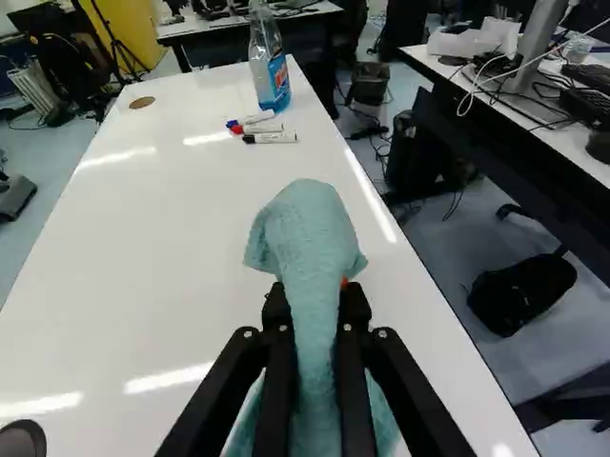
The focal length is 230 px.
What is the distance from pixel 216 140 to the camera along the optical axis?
1.708 ft

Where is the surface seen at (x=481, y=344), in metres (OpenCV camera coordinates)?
(0.696, 0.443, 0.940)

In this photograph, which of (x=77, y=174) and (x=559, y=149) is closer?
(x=559, y=149)

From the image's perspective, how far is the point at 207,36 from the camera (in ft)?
4.489

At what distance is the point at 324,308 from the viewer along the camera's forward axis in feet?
0.418

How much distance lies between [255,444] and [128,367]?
0.258 meters

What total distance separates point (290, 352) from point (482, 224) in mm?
1540

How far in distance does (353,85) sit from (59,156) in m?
2.650

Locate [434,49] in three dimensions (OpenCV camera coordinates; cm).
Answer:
(40.3, -63.5, 75.3)

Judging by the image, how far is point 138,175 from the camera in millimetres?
457

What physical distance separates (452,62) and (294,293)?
941mm

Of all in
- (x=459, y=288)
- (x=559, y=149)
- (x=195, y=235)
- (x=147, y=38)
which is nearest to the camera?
(x=195, y=235)

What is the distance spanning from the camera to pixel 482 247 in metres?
1.211

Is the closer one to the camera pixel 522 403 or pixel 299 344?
pixel 299 344

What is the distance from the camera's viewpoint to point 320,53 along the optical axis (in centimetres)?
169.2

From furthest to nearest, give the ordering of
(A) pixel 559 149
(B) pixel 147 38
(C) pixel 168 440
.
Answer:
(B) pixel 147 38 > (A) pixel 559 149 > (C) pixel 168 440

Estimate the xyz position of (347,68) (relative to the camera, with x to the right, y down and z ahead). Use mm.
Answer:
(391, -2024, 2687)

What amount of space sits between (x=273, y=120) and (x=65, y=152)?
2682 mm

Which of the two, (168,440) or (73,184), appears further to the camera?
(73,184)

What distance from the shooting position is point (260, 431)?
0.083 meters

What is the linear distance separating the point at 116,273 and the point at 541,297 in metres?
1.242

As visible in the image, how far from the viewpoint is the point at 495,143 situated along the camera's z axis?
0.592m

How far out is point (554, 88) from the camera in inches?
21.90
